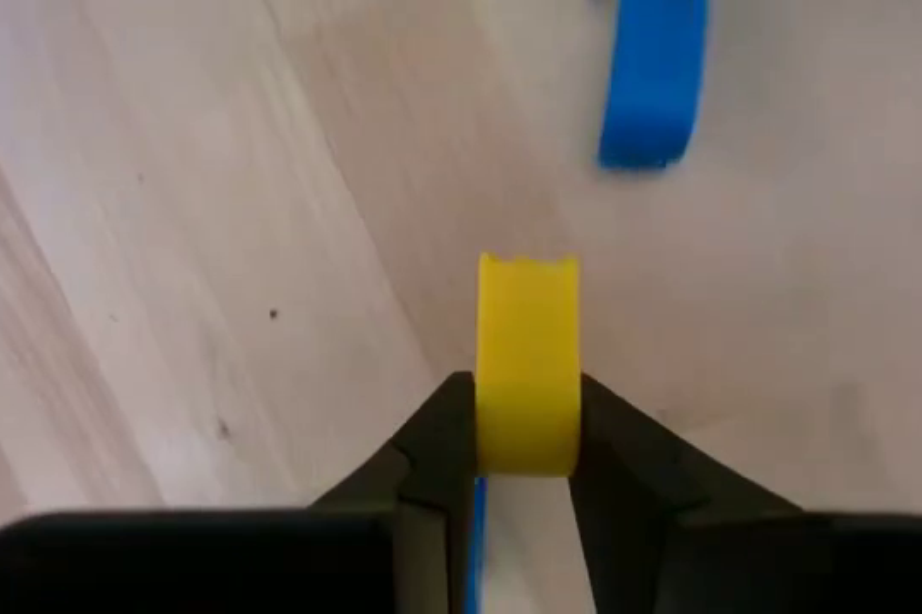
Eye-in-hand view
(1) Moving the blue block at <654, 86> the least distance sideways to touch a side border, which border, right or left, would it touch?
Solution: right
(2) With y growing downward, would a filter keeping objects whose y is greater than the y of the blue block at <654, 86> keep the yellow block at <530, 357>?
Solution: yes
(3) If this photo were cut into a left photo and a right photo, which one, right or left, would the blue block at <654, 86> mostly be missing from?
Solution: left
